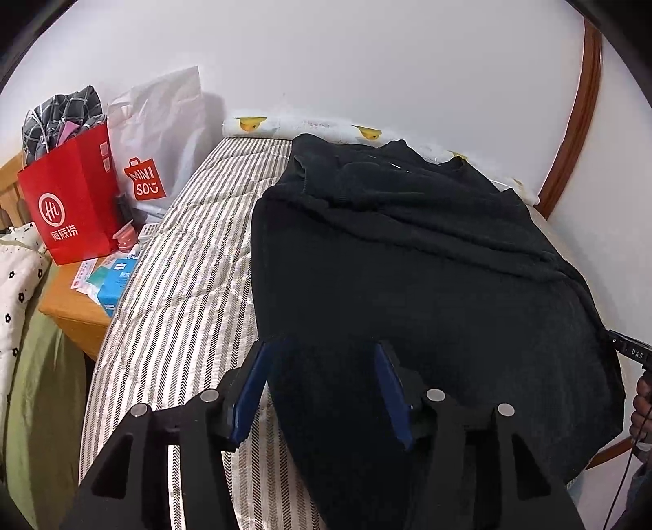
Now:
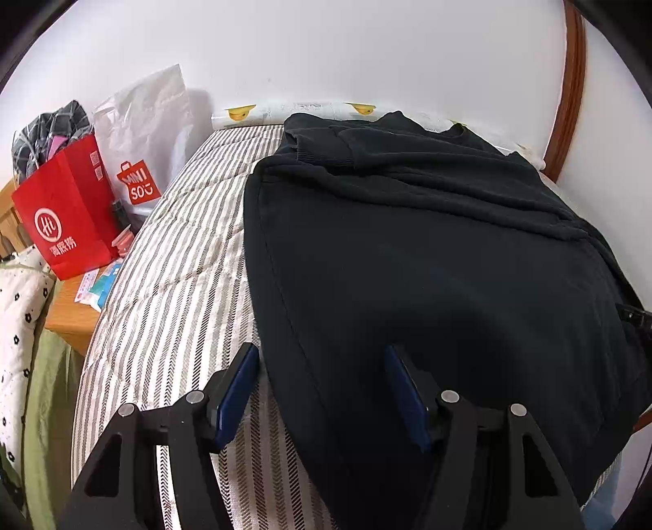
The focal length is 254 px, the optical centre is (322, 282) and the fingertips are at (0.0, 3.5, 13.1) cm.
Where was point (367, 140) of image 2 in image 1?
[367, 177]
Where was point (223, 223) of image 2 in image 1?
[231, 244]
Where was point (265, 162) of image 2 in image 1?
[272, 190]
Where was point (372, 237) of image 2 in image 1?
[363, 274]
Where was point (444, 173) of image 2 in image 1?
[434, 214]
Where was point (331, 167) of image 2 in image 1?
[332, 201]
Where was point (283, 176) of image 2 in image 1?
[288, 205]
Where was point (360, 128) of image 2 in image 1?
[362, 162]
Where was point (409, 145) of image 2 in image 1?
[405, 184]
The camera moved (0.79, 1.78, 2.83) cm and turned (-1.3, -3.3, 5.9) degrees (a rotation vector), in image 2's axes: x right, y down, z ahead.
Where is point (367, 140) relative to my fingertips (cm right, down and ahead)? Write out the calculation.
Same point in image 1: (367, 177)
Lens distortion: too large to triangulate
Estimated depth ≈ 23.3 cm
Right of the camera ≈ 4.7 cm
Down from the camera ≈ -14.9 cm
Offset = (right, down, depth) - fingertips = (4.7, -14.9, 23.3) - (0.0, 3.5, 13.1) = (4.7, -18.4, 10.2) cm
Between the fingers? no
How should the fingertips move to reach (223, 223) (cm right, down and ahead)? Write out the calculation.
Same point in image 1: (231, 244)
Lens distortion: too large to triangulate
Estimated depth ≈ 19.6 cm
Right of the camera ≈ -8.2 cm
Down from the camera ≈ -4.9 cm
Offset = (right, down, depth) - fingertips = (-8.2, -4.9, 19.6) - (0.0, 3.5, 13.1) = (-8.2, -8.4, 6.5) cm
Between the fingers? no
